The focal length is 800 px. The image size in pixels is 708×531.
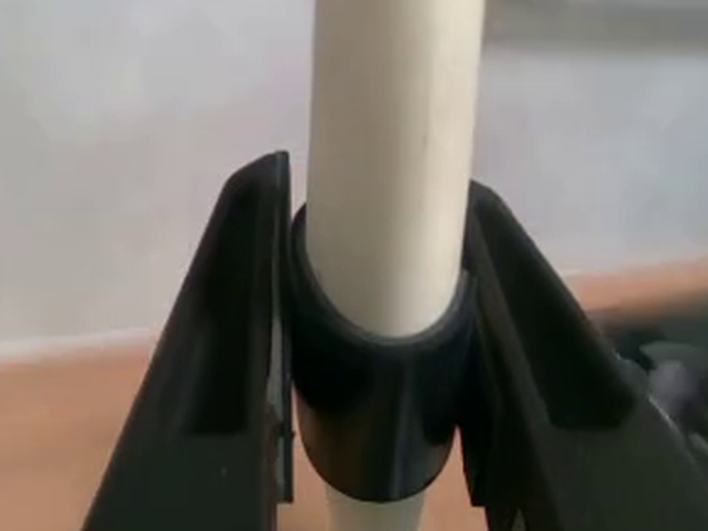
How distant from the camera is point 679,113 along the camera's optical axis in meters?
0.849

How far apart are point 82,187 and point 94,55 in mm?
109

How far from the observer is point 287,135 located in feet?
2.134

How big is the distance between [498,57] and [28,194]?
1.351ft

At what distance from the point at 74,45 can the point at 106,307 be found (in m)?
0.239

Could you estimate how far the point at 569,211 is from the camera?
0.863 meters

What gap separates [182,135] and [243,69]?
0.232 ft

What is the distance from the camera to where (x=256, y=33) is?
591 millimetres

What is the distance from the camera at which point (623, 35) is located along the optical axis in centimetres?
75.0

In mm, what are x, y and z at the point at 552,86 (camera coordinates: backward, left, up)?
(-750, -187, 170)

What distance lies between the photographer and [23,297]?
63.6cm

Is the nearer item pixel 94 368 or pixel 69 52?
pixel 69 52

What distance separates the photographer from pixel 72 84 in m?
0.551

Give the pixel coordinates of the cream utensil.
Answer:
[407,3]

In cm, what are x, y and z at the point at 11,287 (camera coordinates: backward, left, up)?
(-62.7, 27.8, -1.7)

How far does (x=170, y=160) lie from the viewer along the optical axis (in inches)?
24.45
